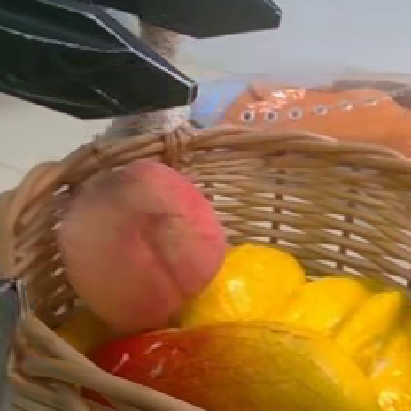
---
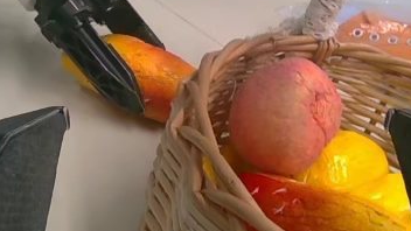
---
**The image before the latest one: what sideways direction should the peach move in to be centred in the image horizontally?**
right

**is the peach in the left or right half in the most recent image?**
right

